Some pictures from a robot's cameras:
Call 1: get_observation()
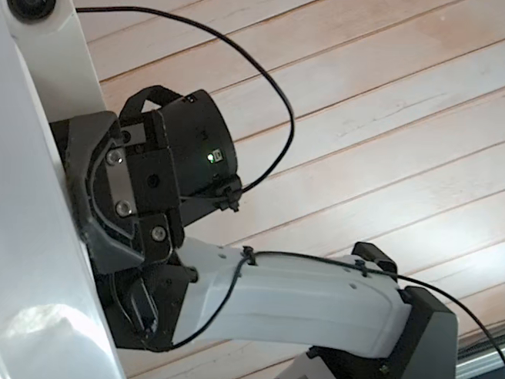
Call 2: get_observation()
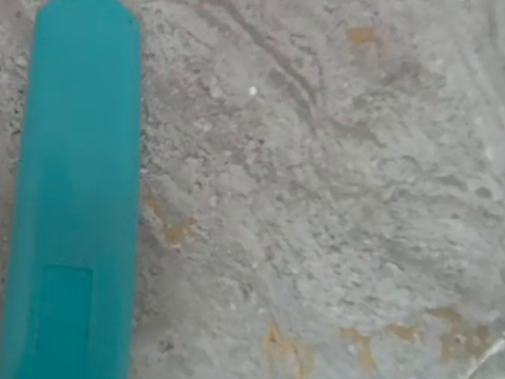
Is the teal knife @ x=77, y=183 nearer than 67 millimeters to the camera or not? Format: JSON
{"estimate": false}

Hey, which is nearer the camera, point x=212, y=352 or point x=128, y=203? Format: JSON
{"estimate": "point x=128, y=203"}

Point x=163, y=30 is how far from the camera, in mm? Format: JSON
{"estimate_mm": 121}

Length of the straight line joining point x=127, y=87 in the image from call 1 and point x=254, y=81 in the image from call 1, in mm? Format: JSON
{"estimate_mm": 182}

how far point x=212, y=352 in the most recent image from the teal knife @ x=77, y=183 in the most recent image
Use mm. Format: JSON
{"estimate_mm": 52}

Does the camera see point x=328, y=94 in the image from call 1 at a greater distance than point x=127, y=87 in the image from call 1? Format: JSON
{"estimate": true}

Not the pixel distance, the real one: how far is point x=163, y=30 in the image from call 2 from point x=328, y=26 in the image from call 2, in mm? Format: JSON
{"estimate_mm": 40}

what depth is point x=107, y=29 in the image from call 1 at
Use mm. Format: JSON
{"estimate_mm": 664}

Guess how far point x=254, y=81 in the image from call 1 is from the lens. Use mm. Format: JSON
{"estimate_mm": 766}

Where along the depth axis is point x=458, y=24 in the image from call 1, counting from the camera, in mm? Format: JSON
{"estimate_mm": 860}

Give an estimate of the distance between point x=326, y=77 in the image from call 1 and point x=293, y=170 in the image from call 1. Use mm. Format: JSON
{"estimate_mm": 133}

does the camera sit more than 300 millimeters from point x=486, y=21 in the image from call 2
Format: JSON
{"estimate": false}

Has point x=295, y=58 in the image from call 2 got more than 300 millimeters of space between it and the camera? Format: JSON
{"estimate": false}

